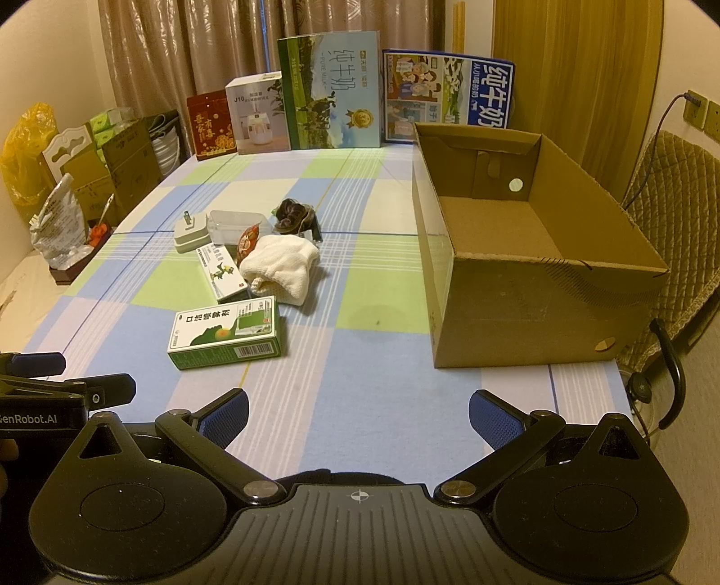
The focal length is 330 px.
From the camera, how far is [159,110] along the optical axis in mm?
1437

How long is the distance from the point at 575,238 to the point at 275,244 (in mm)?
391

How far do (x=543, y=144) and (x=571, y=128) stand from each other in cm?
42.5

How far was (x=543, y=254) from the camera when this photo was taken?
42.6 cm

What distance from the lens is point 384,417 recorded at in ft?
0.919

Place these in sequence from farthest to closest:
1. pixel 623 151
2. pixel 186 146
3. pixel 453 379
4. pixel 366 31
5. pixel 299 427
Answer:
pixel 186 146, pixel 623 151, pixel 366 31, pixel 453 379, pixel 299 427

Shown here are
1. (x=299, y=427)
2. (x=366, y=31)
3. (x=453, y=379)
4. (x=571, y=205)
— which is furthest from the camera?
(x=366, y=31)

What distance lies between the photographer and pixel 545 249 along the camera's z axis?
0.431 meters

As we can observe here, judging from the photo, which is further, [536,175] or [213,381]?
[536,175]

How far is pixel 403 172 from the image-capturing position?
606 millimetres

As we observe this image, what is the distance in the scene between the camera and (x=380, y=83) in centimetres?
59.3

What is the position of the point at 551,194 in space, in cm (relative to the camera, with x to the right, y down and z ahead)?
(29.3, -17.9, 43.2)

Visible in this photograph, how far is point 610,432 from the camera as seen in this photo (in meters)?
0.067

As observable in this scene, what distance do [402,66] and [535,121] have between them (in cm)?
37.5

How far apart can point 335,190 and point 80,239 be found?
109.0 cm

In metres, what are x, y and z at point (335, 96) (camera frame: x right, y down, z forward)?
(-0.052, -0.455, 0.607)

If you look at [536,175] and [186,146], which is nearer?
[536,175]

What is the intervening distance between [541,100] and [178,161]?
66.50 inches

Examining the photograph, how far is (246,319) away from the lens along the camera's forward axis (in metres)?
0.323

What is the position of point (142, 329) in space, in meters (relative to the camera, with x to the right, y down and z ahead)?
(-0.271, 0.023, 0.359)

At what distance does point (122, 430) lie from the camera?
6.5cm

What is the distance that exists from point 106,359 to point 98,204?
1.130 meters

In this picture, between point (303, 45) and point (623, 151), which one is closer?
point (303, 45)
